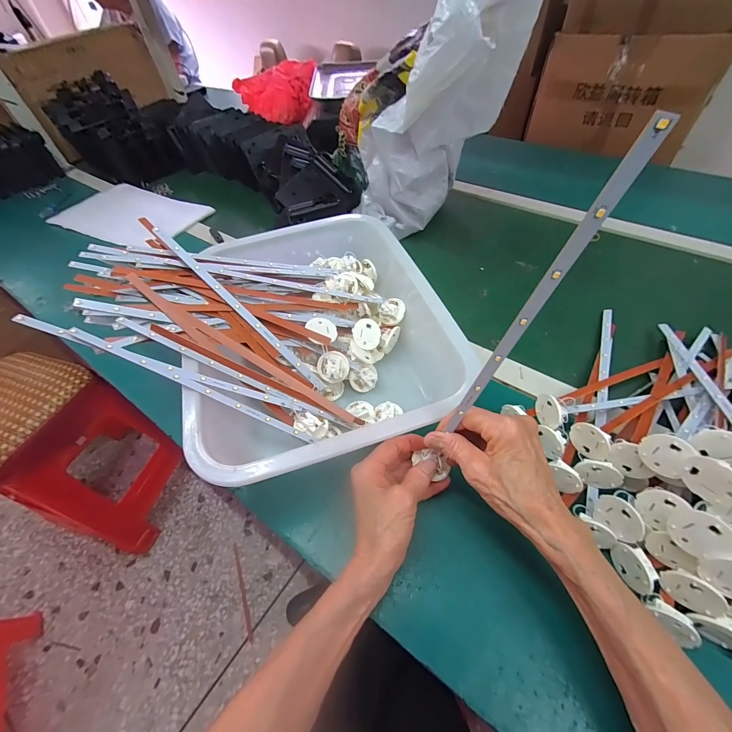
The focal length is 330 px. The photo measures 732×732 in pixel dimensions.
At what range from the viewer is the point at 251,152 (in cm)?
73.9

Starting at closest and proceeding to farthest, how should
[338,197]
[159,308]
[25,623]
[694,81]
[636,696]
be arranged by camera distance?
[636,696] → [159,308] → [338,197] → [25,623] → [694,81]

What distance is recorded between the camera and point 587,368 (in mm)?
435

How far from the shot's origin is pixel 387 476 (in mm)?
330

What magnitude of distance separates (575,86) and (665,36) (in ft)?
0.953

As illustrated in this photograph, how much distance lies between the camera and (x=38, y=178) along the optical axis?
87.0 cm

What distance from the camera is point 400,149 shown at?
0.535 metres

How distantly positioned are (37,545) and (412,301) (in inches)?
56.48

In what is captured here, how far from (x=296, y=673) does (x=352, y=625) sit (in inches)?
1.93

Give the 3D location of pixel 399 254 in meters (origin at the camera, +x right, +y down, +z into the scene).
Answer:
(0.046, -0.153, 0.454)

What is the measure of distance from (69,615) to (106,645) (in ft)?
0.510

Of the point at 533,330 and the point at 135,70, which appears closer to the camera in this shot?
the point at 533,330

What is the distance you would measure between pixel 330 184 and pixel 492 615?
2.302 ft

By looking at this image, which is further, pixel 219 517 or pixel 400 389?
pixel 219 517

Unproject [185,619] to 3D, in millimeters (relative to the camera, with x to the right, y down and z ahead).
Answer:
(-499, 701, 911)

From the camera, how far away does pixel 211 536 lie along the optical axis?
1040 mm

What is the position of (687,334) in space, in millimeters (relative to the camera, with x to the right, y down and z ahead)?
(448, -44, 460)

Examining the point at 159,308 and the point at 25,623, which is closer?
the point at 159,308

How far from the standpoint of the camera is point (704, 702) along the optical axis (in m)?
0.191

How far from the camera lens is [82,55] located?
946 millimetres

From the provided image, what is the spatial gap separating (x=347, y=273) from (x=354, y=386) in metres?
0.152

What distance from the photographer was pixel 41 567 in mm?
1024

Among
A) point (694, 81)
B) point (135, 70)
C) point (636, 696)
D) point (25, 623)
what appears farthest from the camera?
point (694, 81)
